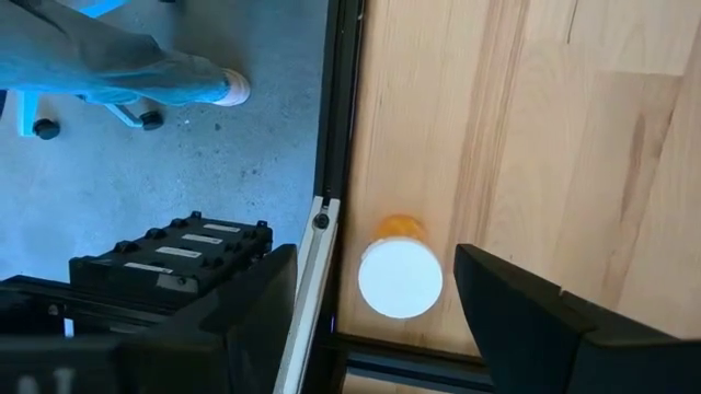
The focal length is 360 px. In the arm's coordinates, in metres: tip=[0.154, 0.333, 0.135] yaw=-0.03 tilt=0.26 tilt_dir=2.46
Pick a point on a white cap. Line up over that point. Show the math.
White cap: pixel (400, 277)
Going straight down, the gripper lands at: (408, 182)
Offset right in the image ≈ 0.000 m
Offset up in the image ≈ -0.040 m
Image right, in the arm's axes = (cos(yaw), sin(yaw)) = (cos(-0.03), sin(-0.03)) = (1.000, -0.030)
Image up, in the arm's axes = (-sin(yaw), cos(yaw)) = (0.030, 1.000)
Move = offset right * image right + offset up * image up = 0.000 * (1.000, -0.030) + (-0.040) * (0.030, 1.000) = (-0.001, -0.040) m
Goal = tip + move = (0.154, 0.333) + (-0.001, -0.040) = (0.153, 0.293) m
Length of the move = sqrt((-0.001)^2 + (-0.040)^2) = 0.040 m
Lined up already (within 0.02 m)? 0.040 >= 0.02, so no
